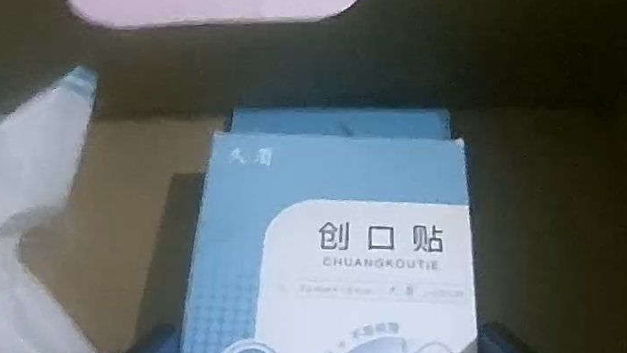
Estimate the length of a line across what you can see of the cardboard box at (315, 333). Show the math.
Real size ≈ 5.9 cm
Edges: (183, 332), (475, 335)
Size in the image = √((475 - 183)² + (335 - 332)²) = 292 px
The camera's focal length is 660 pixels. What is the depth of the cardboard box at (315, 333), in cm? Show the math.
Distance = focal length × real size / size in the image = 660 × 5.9 / 292 = 13.3 cm
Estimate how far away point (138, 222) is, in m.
0.198
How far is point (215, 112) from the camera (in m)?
0.209
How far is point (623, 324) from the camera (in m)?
0.180
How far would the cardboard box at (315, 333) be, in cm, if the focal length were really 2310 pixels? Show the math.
Distance = focal length × real size / size in the image = 2310 × 5.9 / 292 = 46.7 cm
